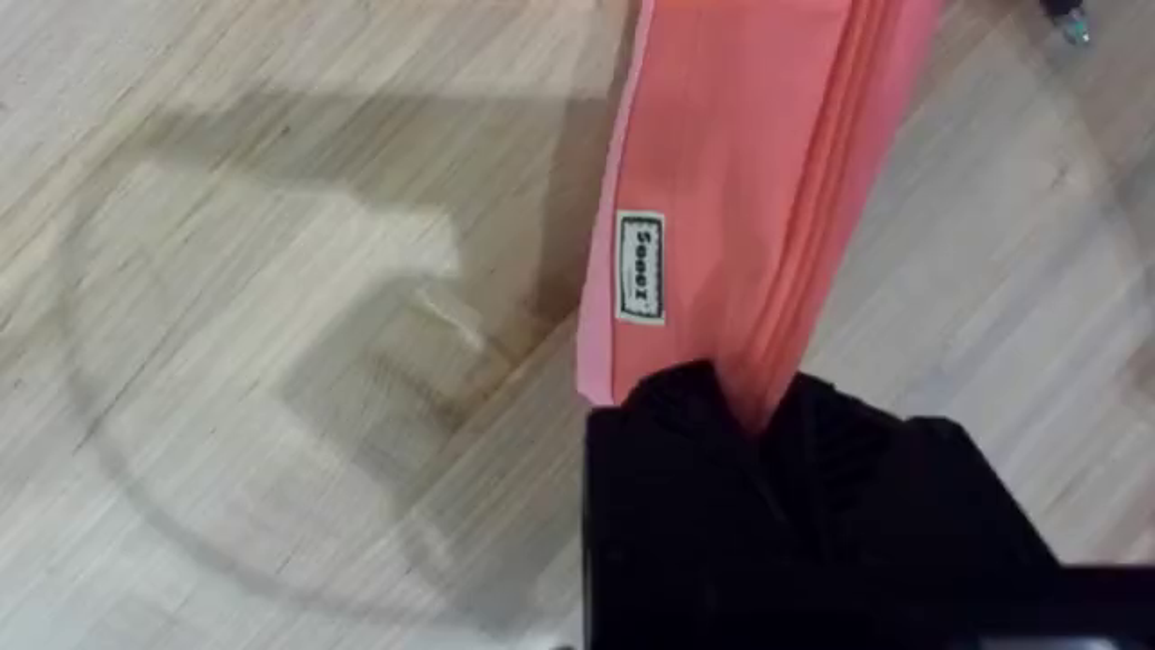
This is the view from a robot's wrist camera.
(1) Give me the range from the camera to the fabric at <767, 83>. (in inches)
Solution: around 6.8 in
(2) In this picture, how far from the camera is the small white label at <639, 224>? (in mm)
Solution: around 196 mm
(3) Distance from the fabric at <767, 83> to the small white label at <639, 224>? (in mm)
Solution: around 51 mm
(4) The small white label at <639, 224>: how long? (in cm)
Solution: around 3.3 cm
